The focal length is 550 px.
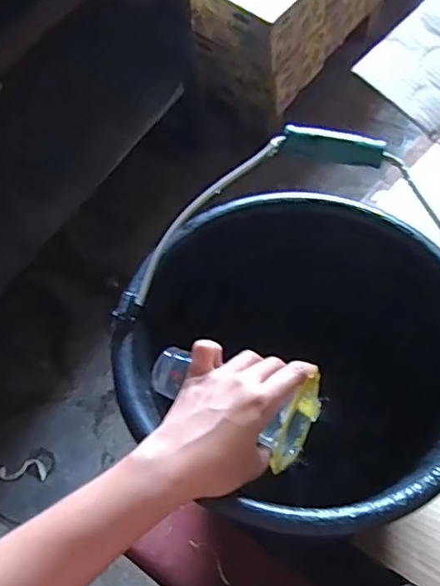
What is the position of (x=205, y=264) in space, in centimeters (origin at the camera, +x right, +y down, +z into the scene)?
(-1.0, -2.1, 48.0)

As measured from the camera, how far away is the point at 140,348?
1.452 ft

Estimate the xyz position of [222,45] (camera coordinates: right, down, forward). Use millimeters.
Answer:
(19, -587, 1489)

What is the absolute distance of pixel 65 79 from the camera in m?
1.258

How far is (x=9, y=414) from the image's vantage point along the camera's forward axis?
1.458 meters

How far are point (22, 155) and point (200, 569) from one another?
0.993m

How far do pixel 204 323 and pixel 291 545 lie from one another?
0.245 meters

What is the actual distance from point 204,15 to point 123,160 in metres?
0.387

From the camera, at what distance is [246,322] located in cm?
52.8

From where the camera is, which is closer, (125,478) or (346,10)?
(125,478)

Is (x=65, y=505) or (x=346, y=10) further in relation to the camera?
(x=346, y=10)

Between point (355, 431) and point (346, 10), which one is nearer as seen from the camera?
point (355, 431)

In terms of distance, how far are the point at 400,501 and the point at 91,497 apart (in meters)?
0.198

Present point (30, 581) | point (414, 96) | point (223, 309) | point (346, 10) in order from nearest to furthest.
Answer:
point (30, 581) → point (223, 309) → point (414, 96) → point (346, 10)

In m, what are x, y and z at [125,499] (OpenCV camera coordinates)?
(-0.056, 0.124, 0.321)

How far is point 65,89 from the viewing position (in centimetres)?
126.6

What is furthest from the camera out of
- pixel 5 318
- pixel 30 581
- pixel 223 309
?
pixel 5 318

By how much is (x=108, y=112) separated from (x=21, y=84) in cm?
18.8

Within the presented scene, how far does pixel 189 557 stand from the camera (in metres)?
0.536

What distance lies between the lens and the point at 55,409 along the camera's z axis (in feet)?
4.413

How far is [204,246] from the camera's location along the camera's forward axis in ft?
1.541

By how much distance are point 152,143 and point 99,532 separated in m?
1.321

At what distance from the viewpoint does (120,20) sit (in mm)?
1261
